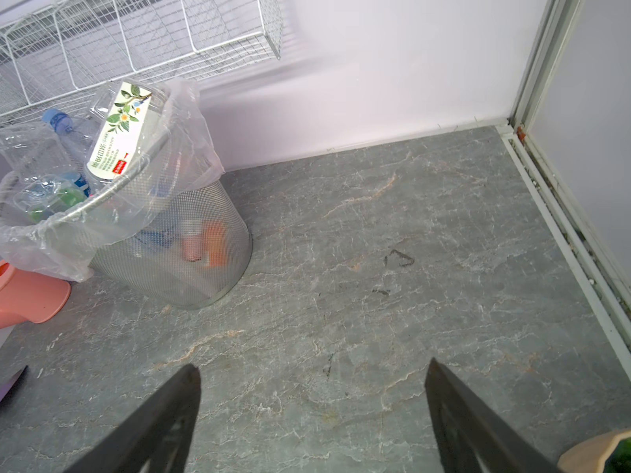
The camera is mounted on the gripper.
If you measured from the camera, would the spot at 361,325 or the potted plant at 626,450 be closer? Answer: the potted plant at 626,450
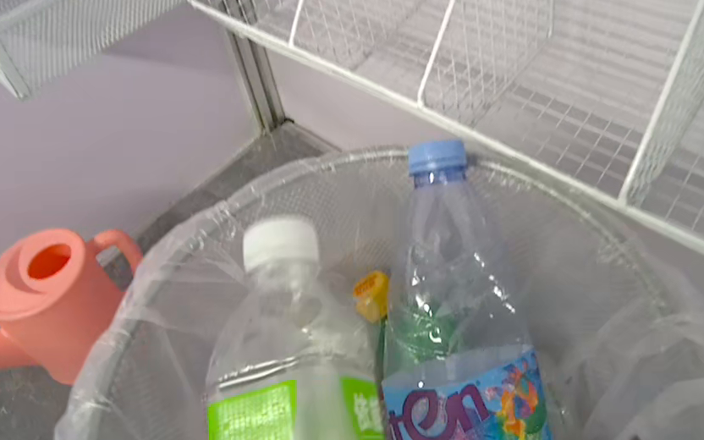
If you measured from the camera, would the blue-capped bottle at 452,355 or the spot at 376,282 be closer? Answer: the blue-capped bottle at 452,355
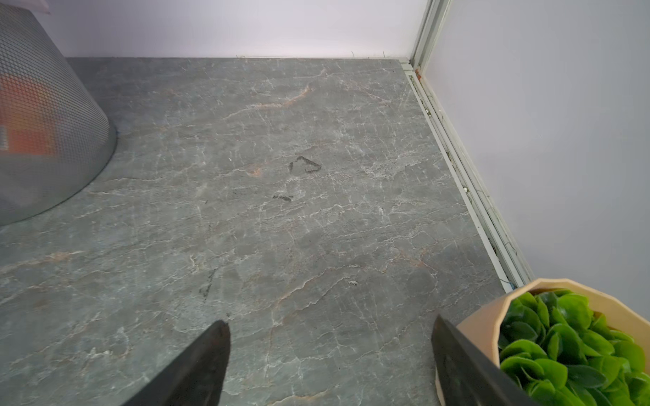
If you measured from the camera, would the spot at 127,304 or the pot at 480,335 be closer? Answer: the pot at 480,335
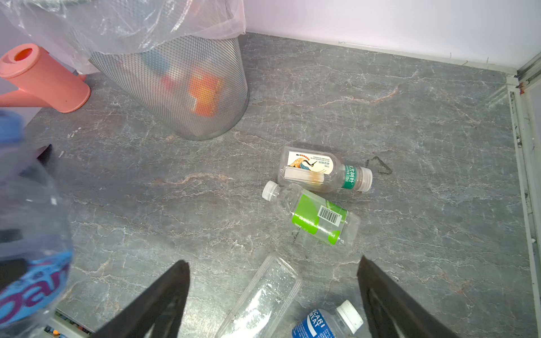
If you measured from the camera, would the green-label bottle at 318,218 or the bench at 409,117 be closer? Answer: the green-label bottle
